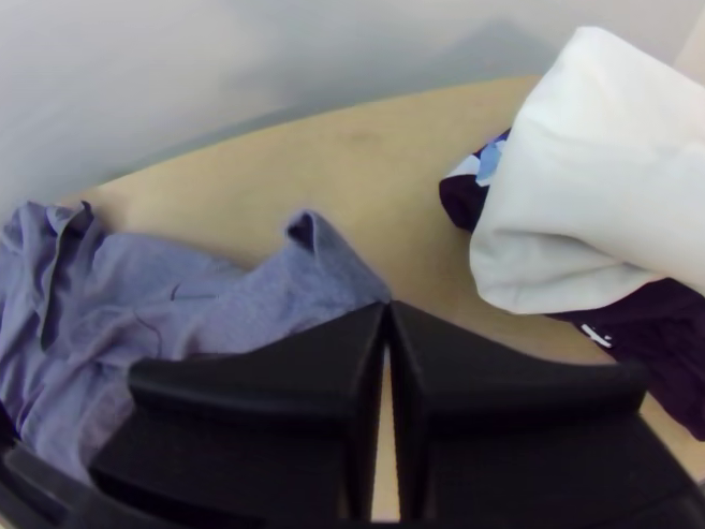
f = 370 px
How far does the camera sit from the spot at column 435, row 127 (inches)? 11.9 in
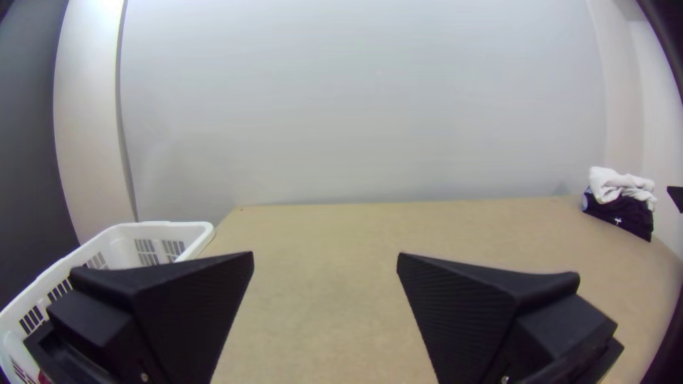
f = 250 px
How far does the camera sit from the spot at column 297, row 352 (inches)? 7.3 in
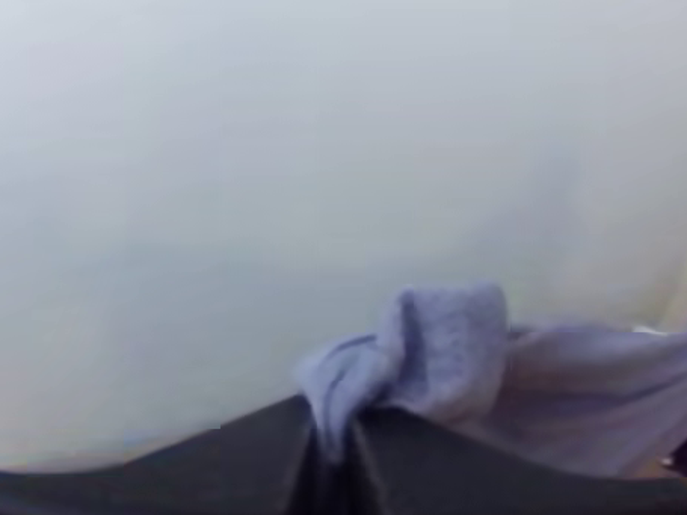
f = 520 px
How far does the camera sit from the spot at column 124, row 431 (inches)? 22.5 in
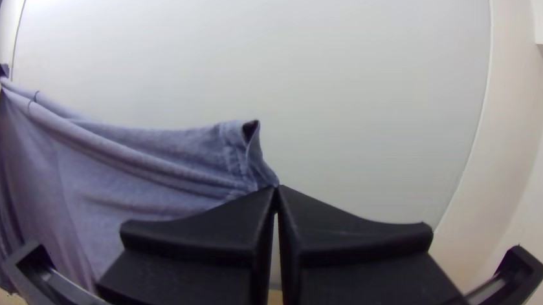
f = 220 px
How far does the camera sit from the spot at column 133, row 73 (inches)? 17.1 in
